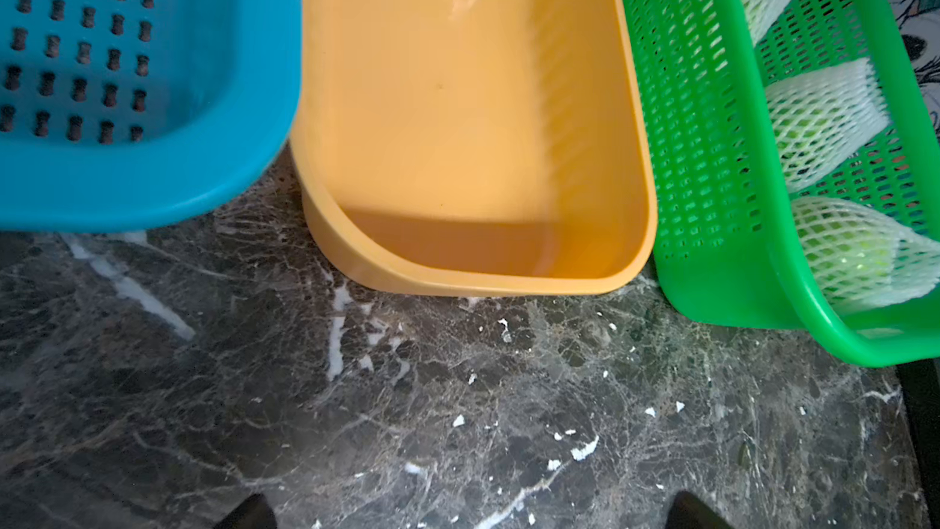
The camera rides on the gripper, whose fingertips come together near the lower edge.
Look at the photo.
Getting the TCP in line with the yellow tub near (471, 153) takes 0.1 inches to the right and 1.8 inches up.
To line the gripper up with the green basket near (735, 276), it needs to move 5.7 inches to the right.
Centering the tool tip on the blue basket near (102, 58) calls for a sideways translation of 5.6 inches to the left.
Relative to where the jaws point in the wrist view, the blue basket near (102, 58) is 3.6 inches up.
